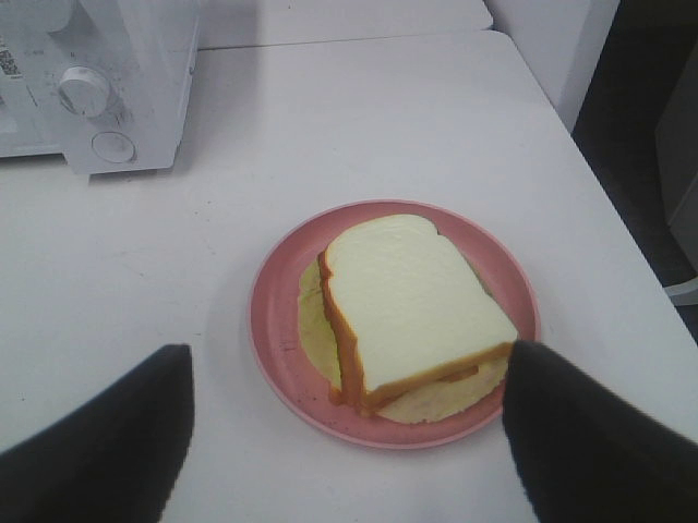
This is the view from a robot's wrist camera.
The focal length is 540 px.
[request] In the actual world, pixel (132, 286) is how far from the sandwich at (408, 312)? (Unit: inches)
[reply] 9.2 inches
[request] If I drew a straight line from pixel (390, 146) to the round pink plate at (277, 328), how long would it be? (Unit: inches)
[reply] 9.6 inches
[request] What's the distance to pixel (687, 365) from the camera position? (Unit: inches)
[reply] 15.6 inches
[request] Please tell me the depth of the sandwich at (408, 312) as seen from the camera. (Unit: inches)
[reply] 14.3 inches
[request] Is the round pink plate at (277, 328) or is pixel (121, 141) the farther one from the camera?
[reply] pixel (121, 141)
